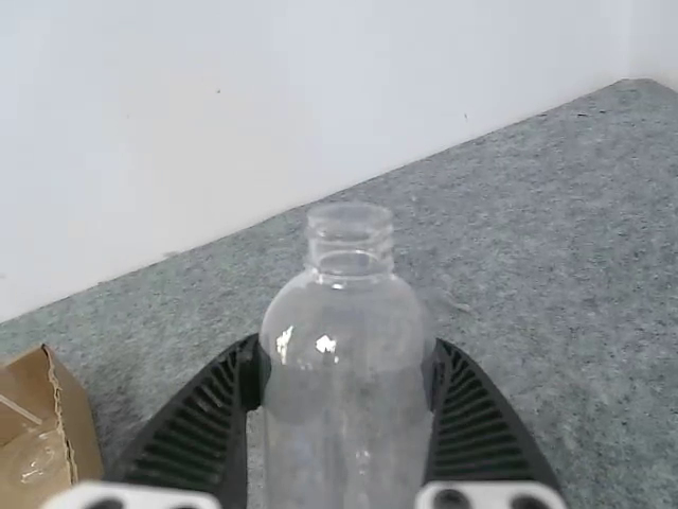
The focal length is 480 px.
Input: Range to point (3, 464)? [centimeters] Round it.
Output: 30 cm
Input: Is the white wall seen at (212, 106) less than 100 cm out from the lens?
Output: yes
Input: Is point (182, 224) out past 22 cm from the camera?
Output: yes
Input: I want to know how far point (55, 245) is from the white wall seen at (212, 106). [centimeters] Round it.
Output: 19 cm
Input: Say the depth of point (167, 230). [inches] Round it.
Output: 18 in
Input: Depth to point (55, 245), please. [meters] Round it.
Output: 0.44 m
